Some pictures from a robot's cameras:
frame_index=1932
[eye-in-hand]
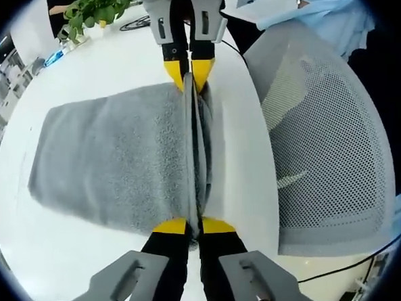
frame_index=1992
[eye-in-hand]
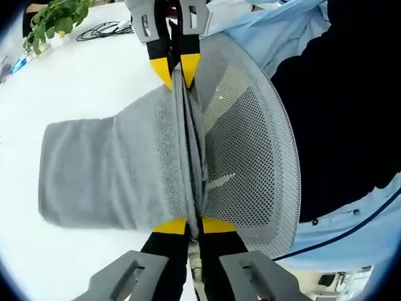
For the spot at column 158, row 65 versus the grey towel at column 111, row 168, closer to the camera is the spot at column 158, row 65.
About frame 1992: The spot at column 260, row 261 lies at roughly 5.0 cm from the camera.
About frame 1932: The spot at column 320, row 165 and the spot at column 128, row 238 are 26.6 cm apart.
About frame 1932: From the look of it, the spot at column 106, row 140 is 16.0 cm from the camera.
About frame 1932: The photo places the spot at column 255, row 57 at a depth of 26.5 cm.
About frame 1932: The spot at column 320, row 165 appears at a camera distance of 14.5 cm.
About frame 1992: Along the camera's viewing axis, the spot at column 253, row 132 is 20.3 cm out.
